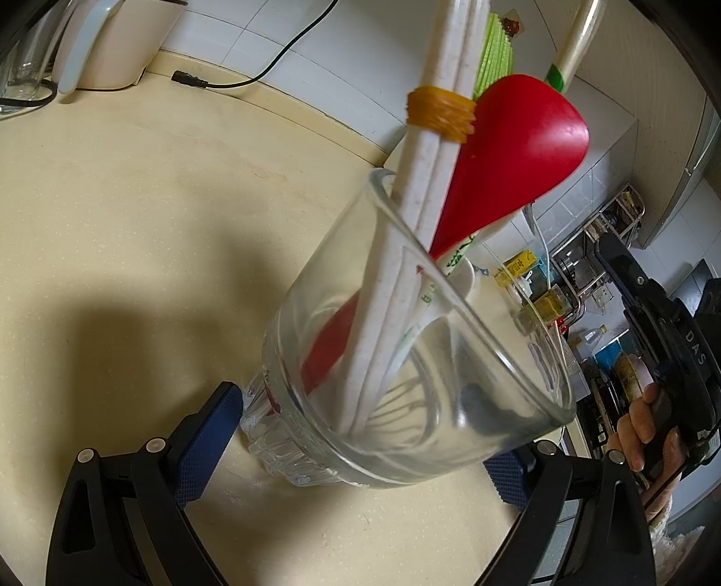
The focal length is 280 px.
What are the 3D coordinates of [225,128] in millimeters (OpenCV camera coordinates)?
(-165, -208, 283)

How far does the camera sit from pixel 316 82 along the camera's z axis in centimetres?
42.4

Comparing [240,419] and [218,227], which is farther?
[218,227]

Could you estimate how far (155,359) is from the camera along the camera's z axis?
100 millimetres

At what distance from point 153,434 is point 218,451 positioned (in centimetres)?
3.2

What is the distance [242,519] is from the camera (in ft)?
0.258

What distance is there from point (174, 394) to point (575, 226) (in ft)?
3.505

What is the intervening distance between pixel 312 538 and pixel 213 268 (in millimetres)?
156

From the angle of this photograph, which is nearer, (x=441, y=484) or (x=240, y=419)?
(x=240, y=419)

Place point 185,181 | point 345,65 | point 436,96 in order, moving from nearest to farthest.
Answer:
point 436,96
point 185,181
point 345,65

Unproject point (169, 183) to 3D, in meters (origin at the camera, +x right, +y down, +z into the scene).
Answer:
(-0.144, -0.086, 0.169)

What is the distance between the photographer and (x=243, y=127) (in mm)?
312

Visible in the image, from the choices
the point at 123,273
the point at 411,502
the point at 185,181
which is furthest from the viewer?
the point at 185,181

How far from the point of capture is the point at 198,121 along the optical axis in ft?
0.831

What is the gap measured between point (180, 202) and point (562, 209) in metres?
0.913

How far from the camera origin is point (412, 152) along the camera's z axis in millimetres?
46

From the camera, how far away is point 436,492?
150 millimetres

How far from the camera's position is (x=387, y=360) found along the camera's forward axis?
0.056 m

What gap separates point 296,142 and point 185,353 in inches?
15.36

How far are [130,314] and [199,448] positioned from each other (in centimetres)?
7.8

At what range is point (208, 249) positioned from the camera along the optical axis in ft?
0.529

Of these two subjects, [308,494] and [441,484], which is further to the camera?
[441,484]

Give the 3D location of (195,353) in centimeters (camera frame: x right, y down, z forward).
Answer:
(-7.8, 2.8, 11.7)
